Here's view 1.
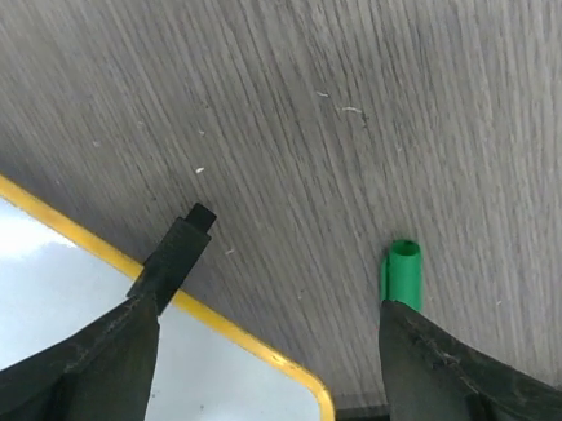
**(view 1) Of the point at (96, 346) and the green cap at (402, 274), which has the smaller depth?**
the point at (96, 346)

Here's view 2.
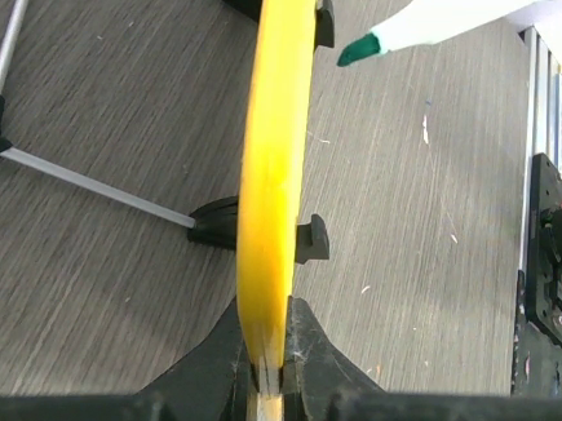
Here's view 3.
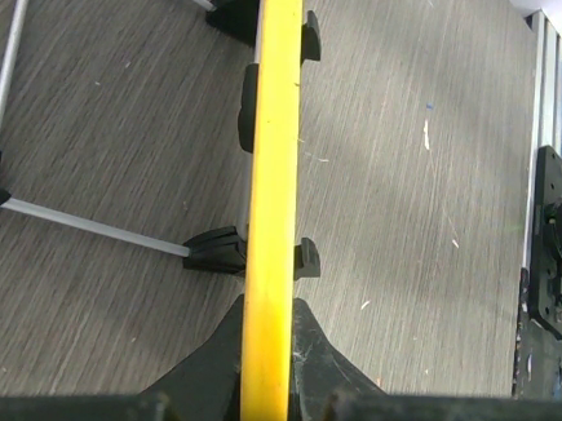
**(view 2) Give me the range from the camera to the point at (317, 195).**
13.1 in

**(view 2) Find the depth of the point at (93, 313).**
8.7 in

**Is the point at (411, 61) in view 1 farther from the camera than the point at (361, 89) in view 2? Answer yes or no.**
no

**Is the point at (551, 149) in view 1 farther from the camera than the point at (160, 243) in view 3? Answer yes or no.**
no

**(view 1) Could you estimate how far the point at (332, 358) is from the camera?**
9.2 in

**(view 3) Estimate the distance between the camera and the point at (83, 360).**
9.0 in

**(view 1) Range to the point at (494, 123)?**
6.9 in

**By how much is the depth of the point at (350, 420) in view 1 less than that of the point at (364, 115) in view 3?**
6.2 in

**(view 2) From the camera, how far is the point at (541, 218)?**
21.1 in

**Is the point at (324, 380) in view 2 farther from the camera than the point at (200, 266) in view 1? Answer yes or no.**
no

